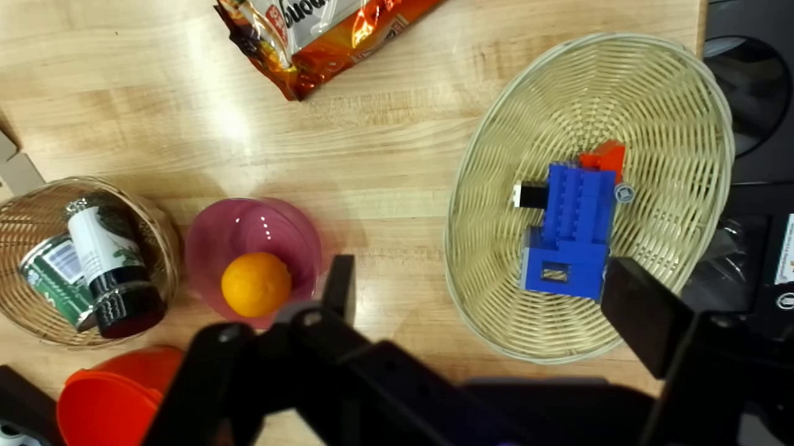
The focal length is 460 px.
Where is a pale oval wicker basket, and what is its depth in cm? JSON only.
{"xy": [493, 204], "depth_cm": 34.3}
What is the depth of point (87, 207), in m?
0.394
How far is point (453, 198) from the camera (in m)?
0.309
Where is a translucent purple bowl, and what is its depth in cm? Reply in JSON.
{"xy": [267, 225], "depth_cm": 41.4}
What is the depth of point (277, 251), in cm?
41.9
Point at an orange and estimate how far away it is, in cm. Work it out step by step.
Location: (255, 285)
Opposite edges: (228, 305), (284, 263)
Size in the image = √((284 − 228)² + (305 − 263)²) = 70 px
True size ≈ 5.5 cm
Distance = focal length × true size ÷ size in the image = 460 × 5.5 ÷ 70 = 36.1 cm
